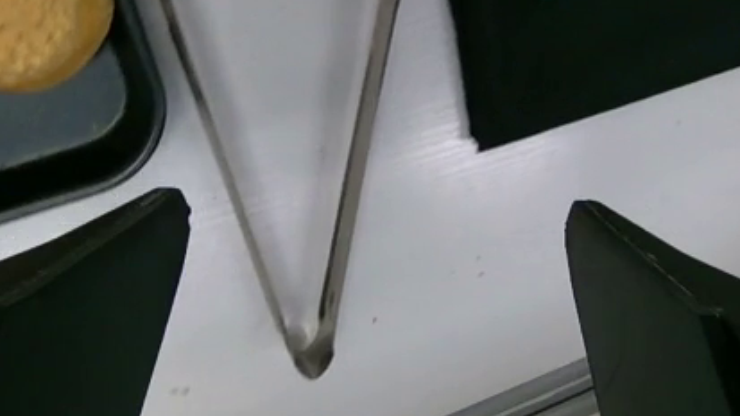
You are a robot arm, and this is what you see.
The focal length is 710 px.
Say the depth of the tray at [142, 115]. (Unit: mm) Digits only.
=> 298
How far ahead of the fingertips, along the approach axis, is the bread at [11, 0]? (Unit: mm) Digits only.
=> 108
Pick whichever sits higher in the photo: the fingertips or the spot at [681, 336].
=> the fingertips
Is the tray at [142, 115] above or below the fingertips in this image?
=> above
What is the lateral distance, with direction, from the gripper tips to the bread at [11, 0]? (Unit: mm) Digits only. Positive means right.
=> -132
